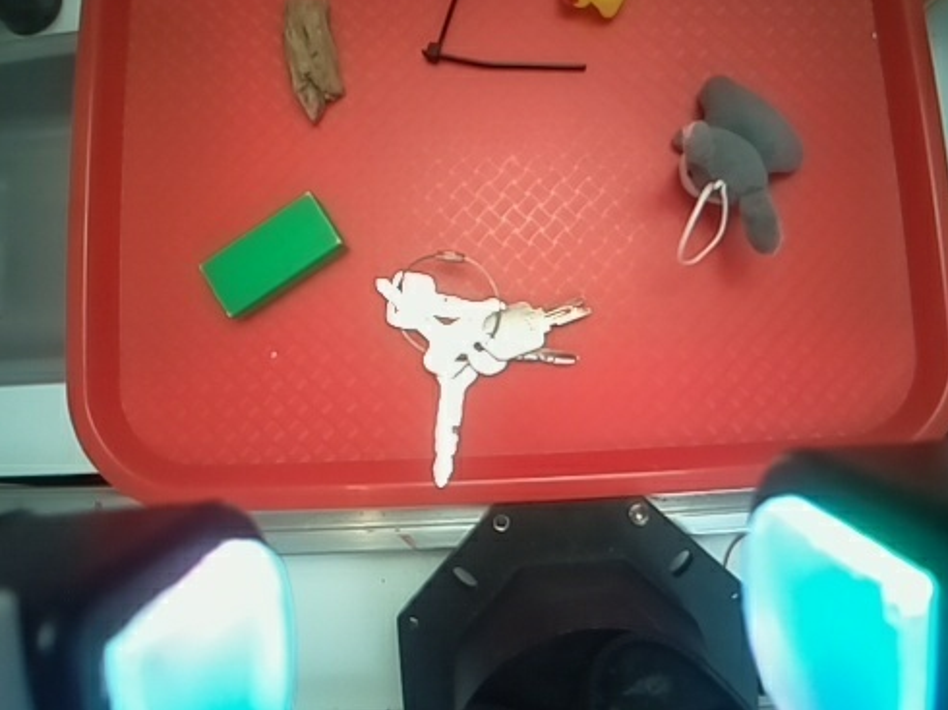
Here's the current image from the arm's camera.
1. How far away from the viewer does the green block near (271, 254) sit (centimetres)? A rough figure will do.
Approximately 31 centimetres.
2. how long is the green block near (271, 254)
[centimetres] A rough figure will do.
Approximately 7 centimetres.
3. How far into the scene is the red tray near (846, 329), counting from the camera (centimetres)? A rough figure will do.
Approximately 32 centimetres.
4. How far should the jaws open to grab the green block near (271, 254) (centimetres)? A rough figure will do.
Approximately 3 centimetres.
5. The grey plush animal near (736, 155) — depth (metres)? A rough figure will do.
Approximately 0.30 metres.
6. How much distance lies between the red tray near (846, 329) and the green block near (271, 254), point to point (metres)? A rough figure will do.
Approximately 0.29 metres.
